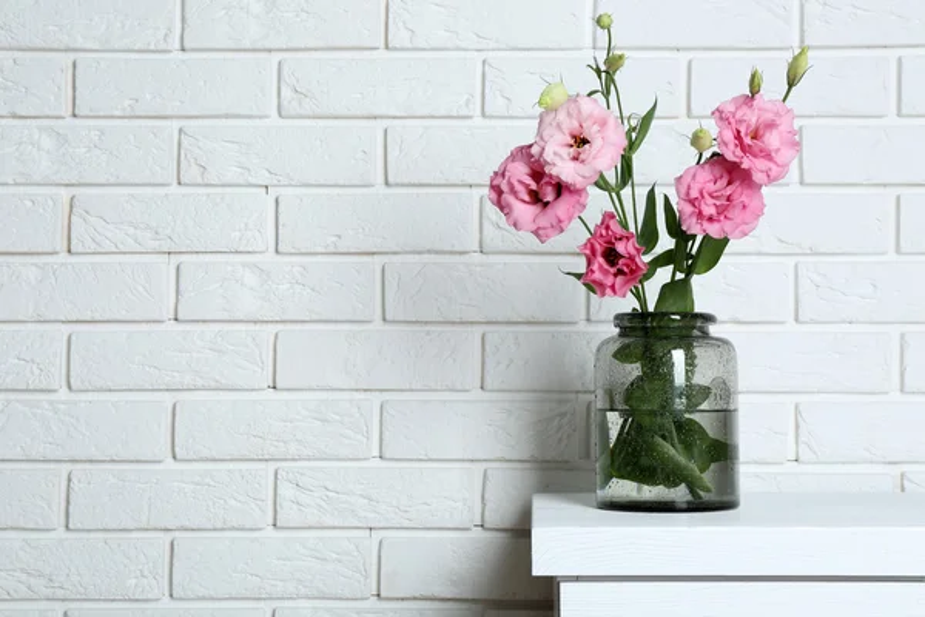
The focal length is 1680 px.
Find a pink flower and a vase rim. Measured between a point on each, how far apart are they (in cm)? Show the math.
Pink flower: pixel (534, 196), depth ~ 146.7 cm
Vase rim: pixel (663, 320), depth ~ 148.7 cm
Gap across the image ~ 15.8 cm
Depth gap = 148.7 - 146.7 = 2.0 cm
Total distance = sqrt(gap across the image**2 + depth gap**2) = sqrt(15.8**2 + 2.0**2) = 15.9 cm
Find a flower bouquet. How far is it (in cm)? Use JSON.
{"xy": [623, 255], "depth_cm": 143.4}
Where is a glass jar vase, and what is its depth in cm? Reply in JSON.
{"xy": [666, 415], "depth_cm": 146.9}
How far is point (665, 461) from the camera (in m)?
1.464
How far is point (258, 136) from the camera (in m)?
1.708
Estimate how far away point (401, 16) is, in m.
1.708
